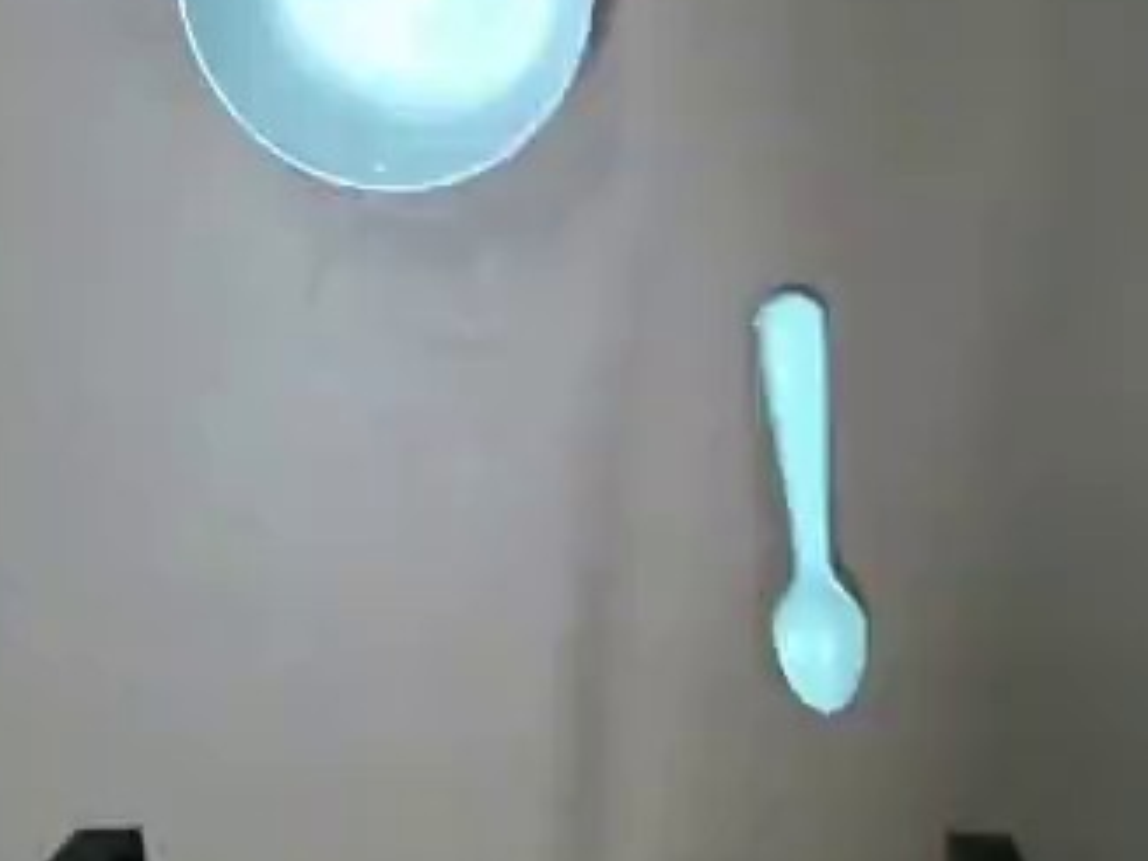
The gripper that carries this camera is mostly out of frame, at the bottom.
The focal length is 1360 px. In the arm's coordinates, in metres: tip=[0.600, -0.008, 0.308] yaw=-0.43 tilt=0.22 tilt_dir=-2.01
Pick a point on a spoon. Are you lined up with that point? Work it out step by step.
Spoon: pixel (817, 621)
Where the gripper would land: (616, 244)
Offset right in the image ≈ 0.072 m
Offset up in the image ≈ -0.142 m
Image right, in the arm's axes = (cos(yaw), sin(yaw)) = (cos(-0.43), sin(-0.43)) = (0.909, -0.417)
Image up, in the arm's axes = (-sin(yaw), cos(yaw)) = (0.417, 0.909)
Move = offset right × image right + offset up × image up = 0.072 × (0.909, -0.417) + (-0.142) × (0.417, 0.909) = (0.006, -0.159) m
New position = tip + move = (0.600, -0.008) + (0.006, -0.159) = (0.606, -0.167) m
Distance to move = √(0.006² + (-0.159)²) = 0.159 m
Lined up (within 0.02 m)? 0.159 ≥ 0.02, so no
